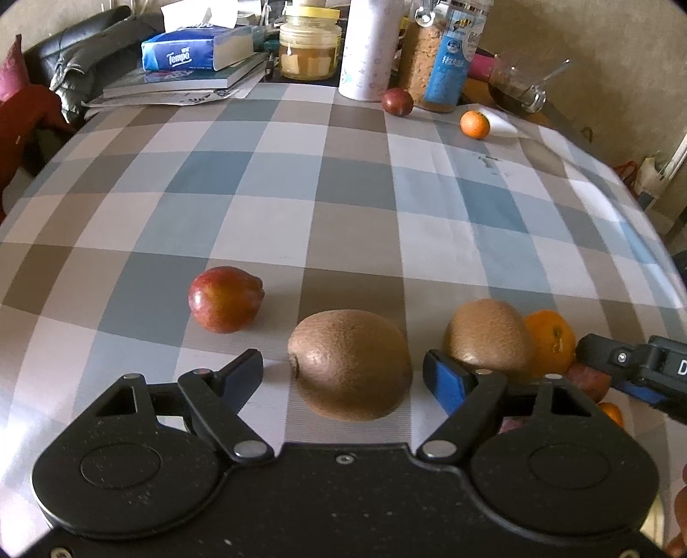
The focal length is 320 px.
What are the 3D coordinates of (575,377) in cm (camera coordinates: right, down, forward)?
(13.4, 5.7, 14.6)

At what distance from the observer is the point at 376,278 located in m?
0.20

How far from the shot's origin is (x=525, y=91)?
32.9 cm

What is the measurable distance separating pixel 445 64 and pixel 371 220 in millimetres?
250

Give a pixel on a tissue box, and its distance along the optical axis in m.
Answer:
[196,50], 0.321 m

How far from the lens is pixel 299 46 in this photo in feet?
1.11

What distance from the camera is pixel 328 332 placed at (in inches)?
4.85

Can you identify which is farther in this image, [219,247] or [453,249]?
[453,249]

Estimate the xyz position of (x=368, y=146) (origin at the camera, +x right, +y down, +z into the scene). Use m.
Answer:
(0.021, -0.130, 0.291)

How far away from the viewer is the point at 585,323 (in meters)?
0.20

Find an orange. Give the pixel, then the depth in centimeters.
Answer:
(552,341), 14.9 centimeters

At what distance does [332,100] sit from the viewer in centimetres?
35.0

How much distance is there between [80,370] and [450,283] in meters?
0.24

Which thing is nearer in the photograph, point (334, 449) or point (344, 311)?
point (334, 449)

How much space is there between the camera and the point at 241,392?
114 millimetres

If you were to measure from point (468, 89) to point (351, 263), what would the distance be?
404mm

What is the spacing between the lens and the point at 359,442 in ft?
0.47

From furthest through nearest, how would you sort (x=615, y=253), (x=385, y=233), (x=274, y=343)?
(x=615, y=253) > (x=385, y=233) > (x=274, y=343)

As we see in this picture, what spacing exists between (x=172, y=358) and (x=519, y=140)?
17.74 inches
